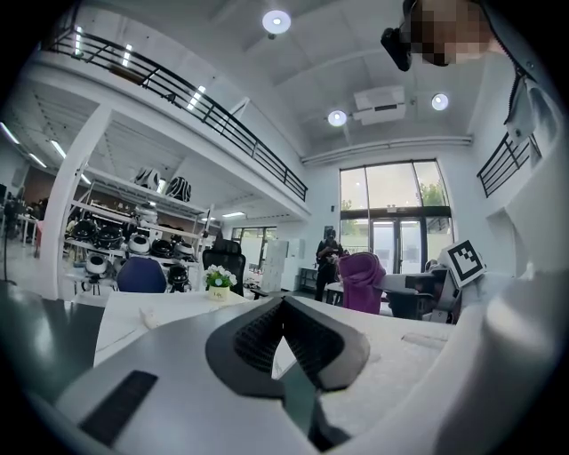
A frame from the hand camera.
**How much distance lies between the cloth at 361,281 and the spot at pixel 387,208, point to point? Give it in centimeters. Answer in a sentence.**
The direct distance between the cloth at 361,281 and the spot at pixel 387,208 works out to 459.2 centimeters.

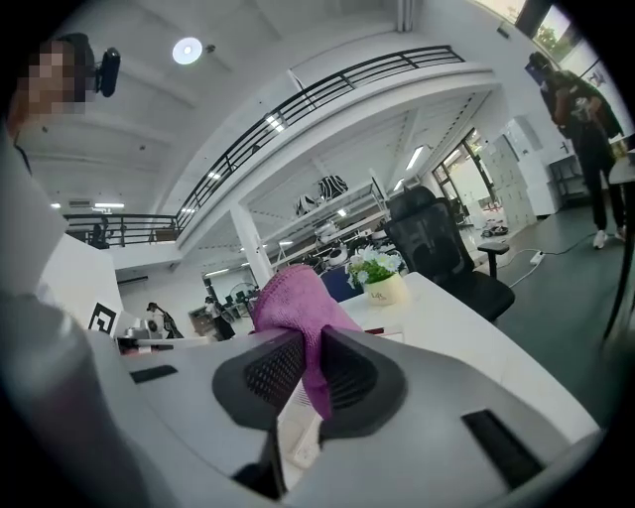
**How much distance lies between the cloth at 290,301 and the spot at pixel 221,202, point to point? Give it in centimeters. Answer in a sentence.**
The direct distance between the cloth at 290,301 and the spot at pixel 221,202 works out to 300.0 centimeters.

